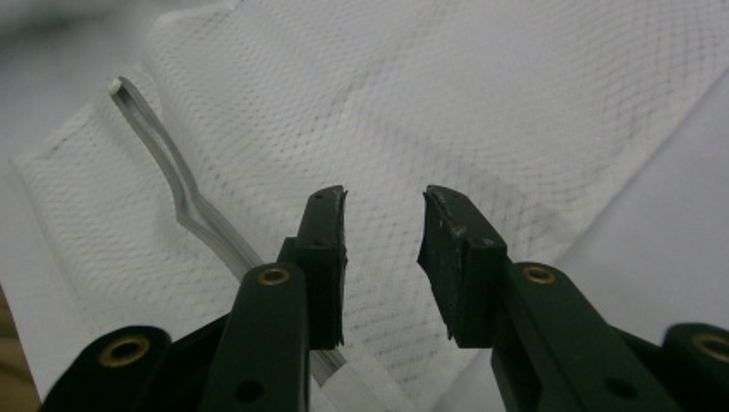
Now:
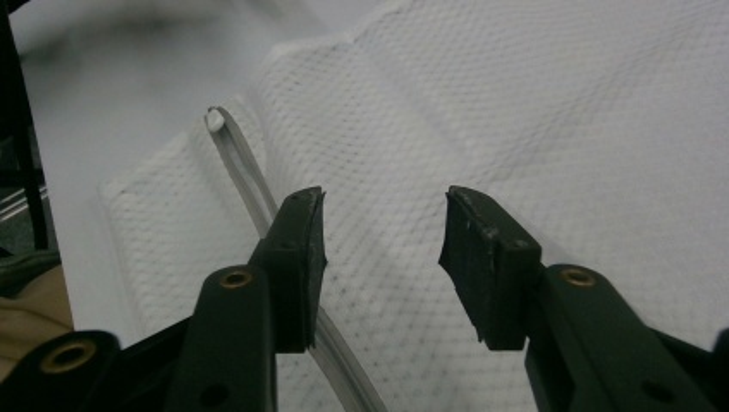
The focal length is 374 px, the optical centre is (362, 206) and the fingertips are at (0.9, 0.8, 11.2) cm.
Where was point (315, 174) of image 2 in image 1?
[217, 127]
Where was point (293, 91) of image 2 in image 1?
[184, 55]
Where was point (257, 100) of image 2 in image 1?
[151, 65]
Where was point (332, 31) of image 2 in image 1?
[218, 4]
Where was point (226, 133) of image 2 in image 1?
[126, 95]
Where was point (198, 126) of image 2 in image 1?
[102, 96]
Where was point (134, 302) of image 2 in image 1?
[58, 255]
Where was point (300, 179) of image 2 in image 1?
[201, 131]
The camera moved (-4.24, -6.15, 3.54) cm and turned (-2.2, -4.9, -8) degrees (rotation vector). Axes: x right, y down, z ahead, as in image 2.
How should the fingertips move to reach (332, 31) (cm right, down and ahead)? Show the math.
In image 1: (218, 4)
Lens distortion: small
Without the rotation = (218, 4) rotated by (2.2, 4.9, 8) degrees = (281, -25)
Disparity in y = -25 - 31 = -56 px
Pixels from centre = -25 - 206 = -231 px
Depth = (focal length * move down - pixels from centre * move ahead) / disparity = (374 * (-6.15) - (-231) * 3.54) / (-56) = (-2300.1 - (-817.74)) / (-56) = -1482.36 / (-56) = 26.5 cm
Right of the camera = (x - centre x) * depth / focal length = (332 - 362) * 26.5 / 374 = -2.1 cm
Down from the camera = (y - centre y) * depth / focal length = (31 - 206) * 26.5 / 374 = -12.4 cm
From the fingertips = (right, down, depth) - fingertips = (-2.1, -12.4, 26.5) - (0.9, 0.8, 11.2) = (-3.0, -13.2, 15.3) cm
Between the fingers? no
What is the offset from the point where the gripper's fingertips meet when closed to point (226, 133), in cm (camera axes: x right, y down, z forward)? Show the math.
In image 1: (126, 95)
Lens distortion: small
Without the rotation = (126, 95) rotated by (2.2, 4.9, 8) degrees = (183, 56)
Disparity in y = 56 - 133 = -77 px
Pixels from centre = 56 - 206 = -150 px
Depth = (focal length * move down - pixels from centre * move ahead) / disparity = (374 * (-6.15) - (-150) * 3.54) / (-77) = (-2300.1 - (-531)) / (-77) = -1769.1 / (-77) = 23.0 cm
Right of the camera = (x - centre x) * depth / focal length = (226 - 362) * 23.0 / 374 = -8.4 cm
Down from the camera = (y - centre y) * depth / focal length = (133 - 206) * 23.0 / 374 = -4.5 cm
From the fingertips = (right, down, depth) - fingertips = (-8.4, -4.5, 23.0) - (0.9, 0.8, 11.2) = (-9.3, -5.3, 11.8) cm
Between the fingers? no
